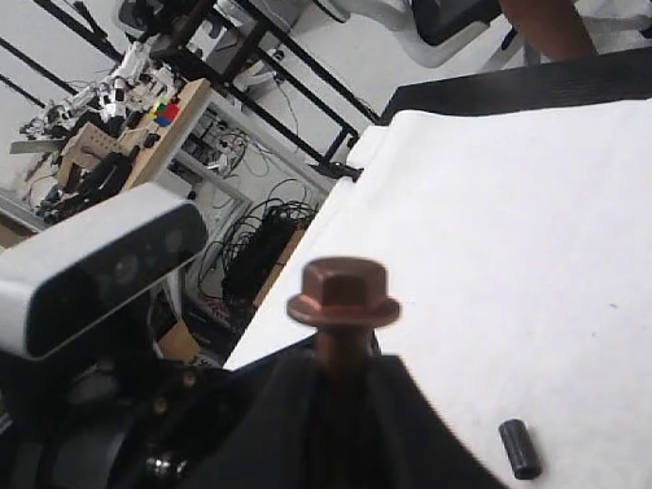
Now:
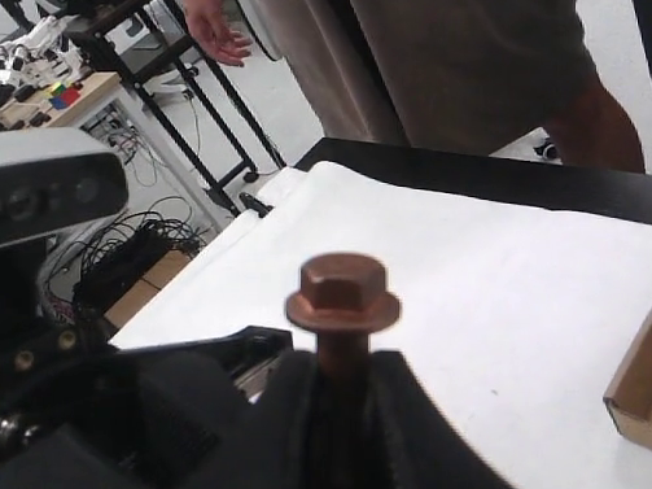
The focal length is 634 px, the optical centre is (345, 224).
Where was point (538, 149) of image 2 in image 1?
[645, 32]
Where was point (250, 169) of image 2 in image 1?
[352, 134]
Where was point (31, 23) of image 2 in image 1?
[121, 54]
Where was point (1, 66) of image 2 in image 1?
[107, 101]
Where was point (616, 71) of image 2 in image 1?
out of view
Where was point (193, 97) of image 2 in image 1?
[283, 81]
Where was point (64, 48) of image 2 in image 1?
[158, 66]
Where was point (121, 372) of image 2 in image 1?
moved
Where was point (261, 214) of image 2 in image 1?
[354, 179]
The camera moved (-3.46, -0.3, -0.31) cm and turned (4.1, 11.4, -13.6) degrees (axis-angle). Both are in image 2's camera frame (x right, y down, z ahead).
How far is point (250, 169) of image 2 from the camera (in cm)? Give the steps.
Match in image 1: (352, 134)
Lens distortion: small
Corrected for the turn = (352, 134) rotated by (-4.1, -11.4, 13.6) degrees = (242, 168)
Shift in x = 242 - 250 = -8 px, too small to triangulate
Depth by eye ≈ 258.2 cm
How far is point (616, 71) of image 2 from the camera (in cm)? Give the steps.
Match in image 1: out of view, so can't triangulate
Depth by eye ≈ 198.5 cm
